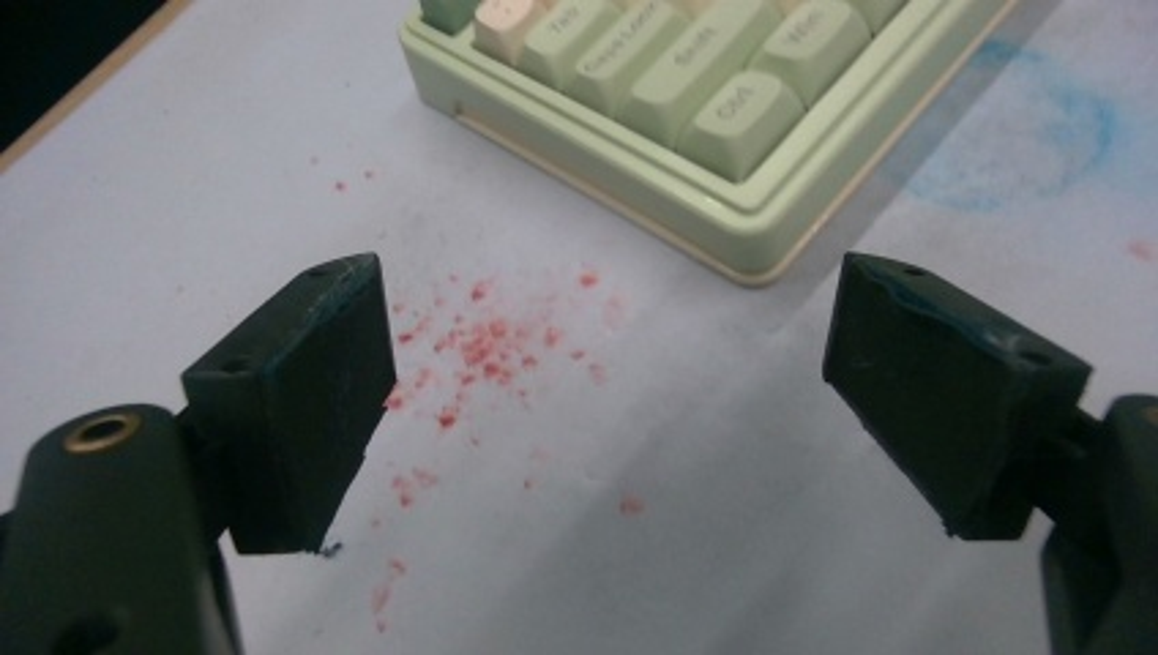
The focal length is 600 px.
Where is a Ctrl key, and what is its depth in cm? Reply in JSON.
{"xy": [755, 110], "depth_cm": 12.1}
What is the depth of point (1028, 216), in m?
0.12
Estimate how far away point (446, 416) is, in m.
0.15
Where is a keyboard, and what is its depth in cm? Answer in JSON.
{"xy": [714, 110], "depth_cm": 12.5}
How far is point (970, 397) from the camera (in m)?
0.07
